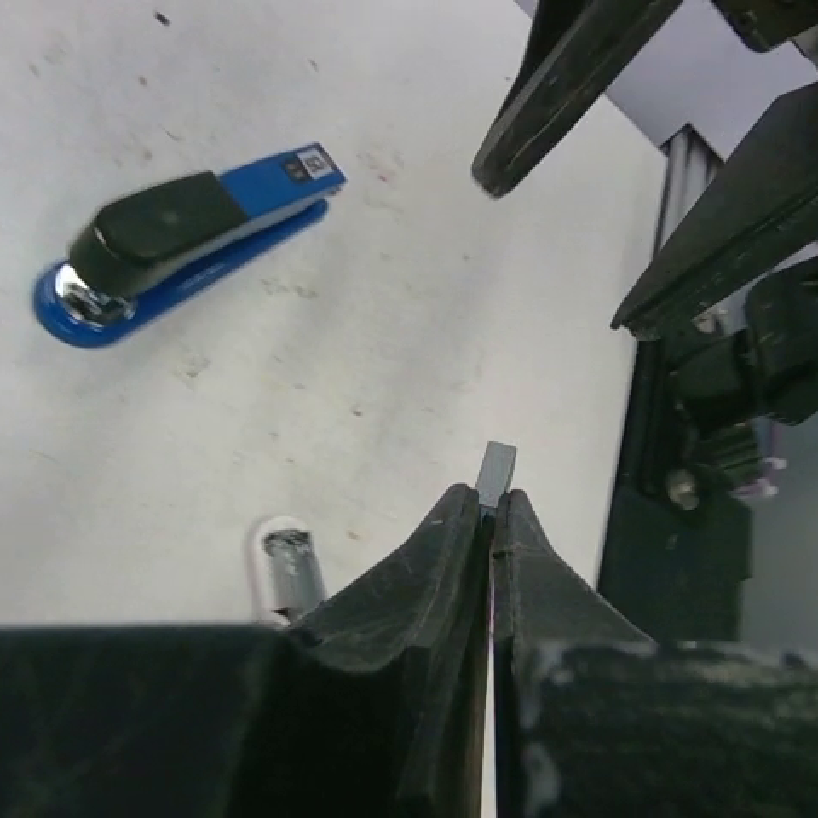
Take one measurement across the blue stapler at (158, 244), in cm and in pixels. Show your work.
True size ≈ 14.8 cm
Opposite edges: (37, 316), (321, 148)
Apparent size = √((321 − 37)² + (316 − 148)²) = 330 px
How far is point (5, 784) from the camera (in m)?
0.03
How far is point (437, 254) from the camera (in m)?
0.44
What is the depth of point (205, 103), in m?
0.36
